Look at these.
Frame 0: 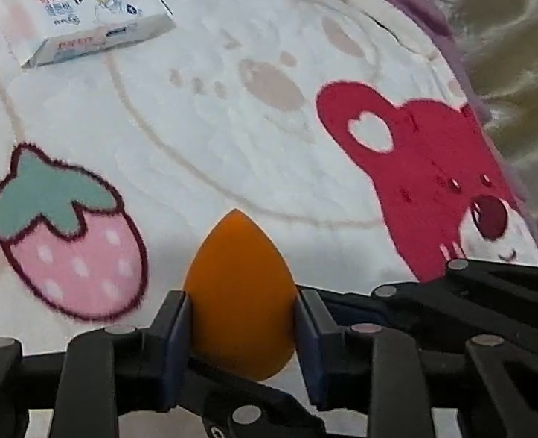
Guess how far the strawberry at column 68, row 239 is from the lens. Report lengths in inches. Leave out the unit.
8.8
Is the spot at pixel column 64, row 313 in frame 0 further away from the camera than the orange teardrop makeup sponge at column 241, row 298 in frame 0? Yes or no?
Yes.
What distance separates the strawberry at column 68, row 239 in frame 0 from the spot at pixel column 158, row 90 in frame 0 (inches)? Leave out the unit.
4.0
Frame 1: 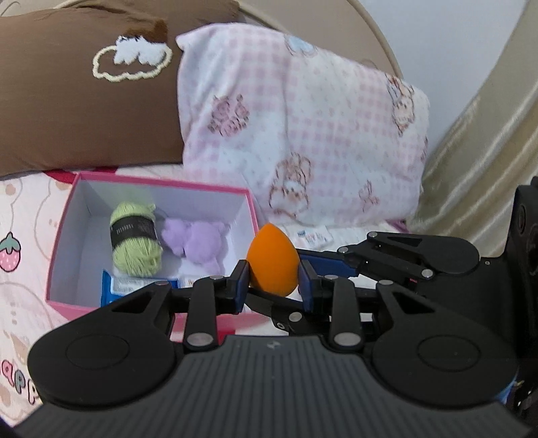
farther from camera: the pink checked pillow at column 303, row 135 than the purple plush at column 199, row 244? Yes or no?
Yes.
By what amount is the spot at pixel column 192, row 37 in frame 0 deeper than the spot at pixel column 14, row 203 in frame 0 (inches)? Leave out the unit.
3.9
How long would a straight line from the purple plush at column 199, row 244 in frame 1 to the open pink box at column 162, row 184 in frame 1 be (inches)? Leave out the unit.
4.5
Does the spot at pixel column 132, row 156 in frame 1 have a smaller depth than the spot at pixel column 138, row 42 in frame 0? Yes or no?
No.
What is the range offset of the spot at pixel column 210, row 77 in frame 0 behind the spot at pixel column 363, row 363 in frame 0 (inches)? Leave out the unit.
7.4
